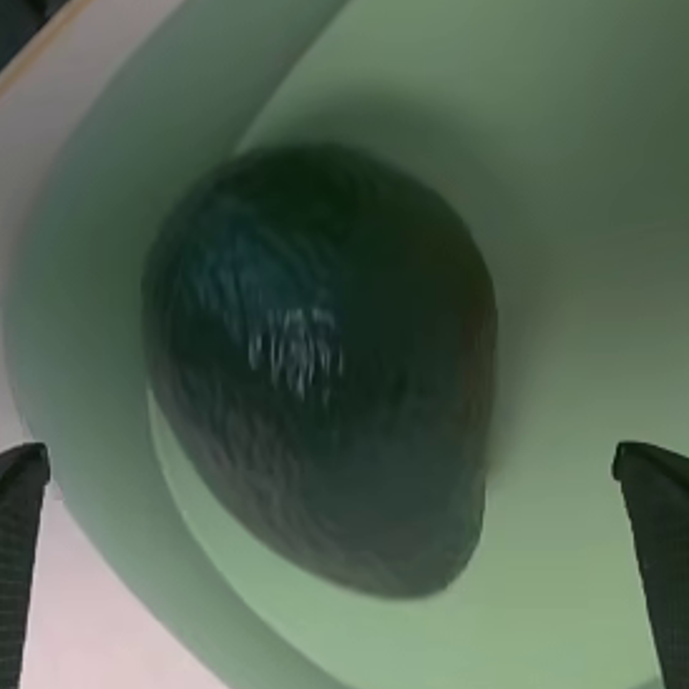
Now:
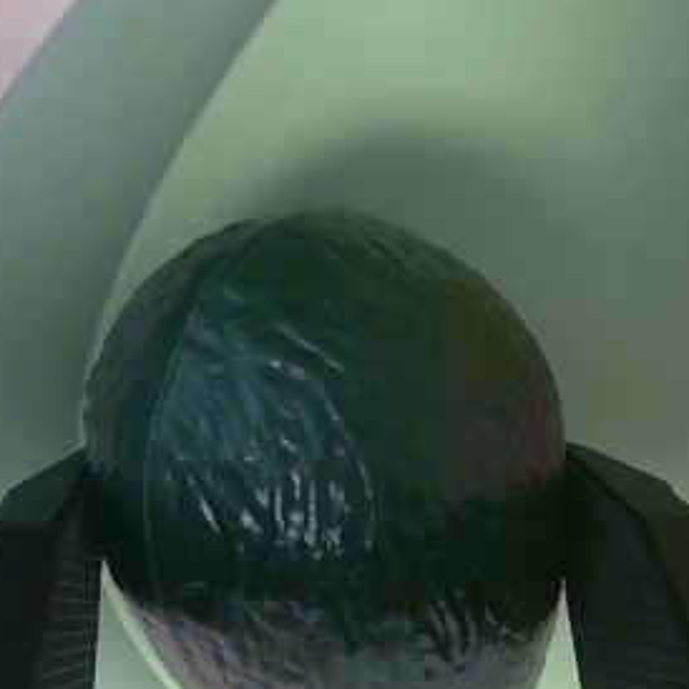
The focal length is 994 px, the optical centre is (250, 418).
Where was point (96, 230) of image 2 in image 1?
[171, 176]
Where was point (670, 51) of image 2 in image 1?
[626, 75]
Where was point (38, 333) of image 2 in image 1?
[116, 255]
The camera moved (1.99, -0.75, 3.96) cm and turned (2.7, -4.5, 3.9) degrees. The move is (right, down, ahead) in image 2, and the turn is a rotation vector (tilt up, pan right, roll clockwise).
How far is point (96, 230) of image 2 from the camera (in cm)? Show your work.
Match in image 1: (171, 176)
Lens distortion: small
With the camera's turn undone = (171, 176) rotated by (-2.7, 4.5, -3.9) degrees = (235, 229)
Disparity in x = 235 - 96 = 139 px
Pixels from centre = 235 - 250 = -15 px
Depth = (focal length · move right - pixels from centre · move ahead) / disparity = (994 · 1.99 - (-15) · 3.96) / 139 = (1978.06 - (-59.4)) / 139 = 2037.46 / 139 = 14.7 cm
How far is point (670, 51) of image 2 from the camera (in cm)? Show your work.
Match in image 1: (626, 75)
Lens distortion: small
With the camera's turn undone = (626, 75) rotated by (-2.7, 4.5, -3.9) degrees = (688, 89)
Disparity in y = 89 - 51 = 38 px
Pixels from centre = 89 - 418 = -329 px
Depth = (focal length · move down - pixels from centre · move ahead) / disparity = (994 · (-0.75) - (-329) · 3.96) / 38 = (-745.5 - (-1302.84)) / 38 = 557.34 / 38 = 14.7 cm
